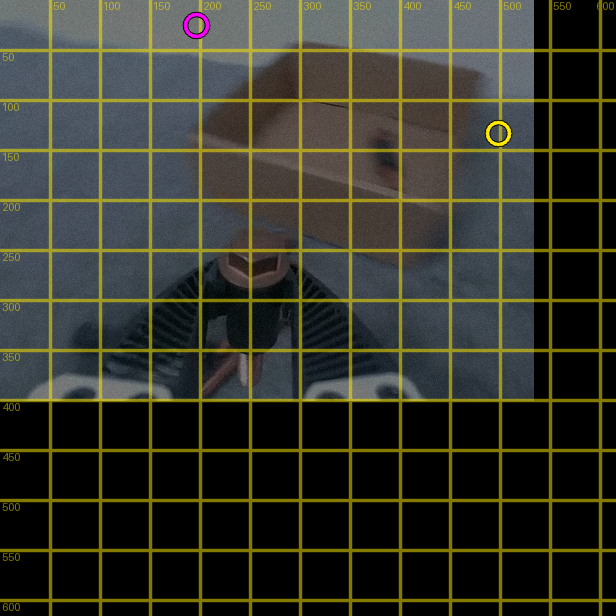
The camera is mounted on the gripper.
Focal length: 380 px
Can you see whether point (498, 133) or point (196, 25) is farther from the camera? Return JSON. {"result": "point (196, 25)"}
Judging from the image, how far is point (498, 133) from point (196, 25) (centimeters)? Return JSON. {"result_cm": 38.5}
